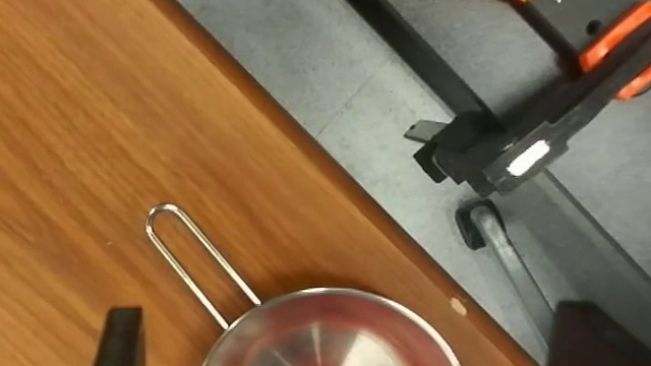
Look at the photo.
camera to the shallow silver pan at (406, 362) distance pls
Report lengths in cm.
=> That's 38.5 centimeters.
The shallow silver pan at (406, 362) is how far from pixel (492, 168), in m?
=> ~0.114 meters
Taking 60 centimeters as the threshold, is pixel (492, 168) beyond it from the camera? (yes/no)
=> no
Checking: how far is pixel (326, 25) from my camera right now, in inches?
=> Roughly 45.0 inches.
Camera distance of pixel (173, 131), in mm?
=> Its depth is about 365 millimeters.
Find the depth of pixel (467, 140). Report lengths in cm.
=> 41.3 centimeters, roughly.
